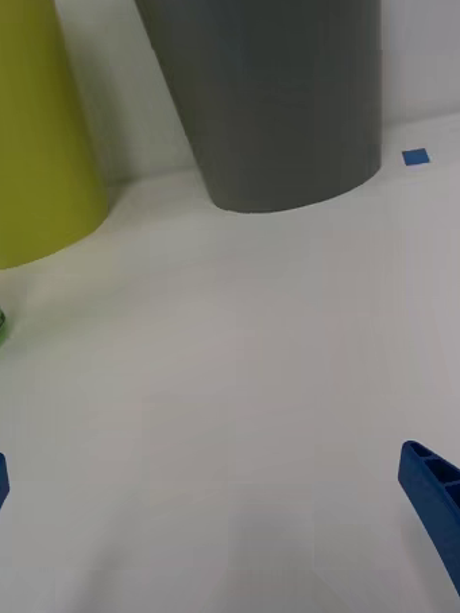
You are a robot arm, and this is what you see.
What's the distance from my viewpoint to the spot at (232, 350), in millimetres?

Estimated at 285 millimetres.

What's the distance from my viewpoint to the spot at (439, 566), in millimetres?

Estimated at 164 millimetres.

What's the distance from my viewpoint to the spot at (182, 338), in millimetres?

Estimated at 307 millimetres.

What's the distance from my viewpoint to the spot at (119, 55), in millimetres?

Estimated at 539 millimetres.

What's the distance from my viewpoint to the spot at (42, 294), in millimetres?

Estimated at 406 millimetres.

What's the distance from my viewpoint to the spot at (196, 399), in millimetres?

Estimated at 258 millimetres.

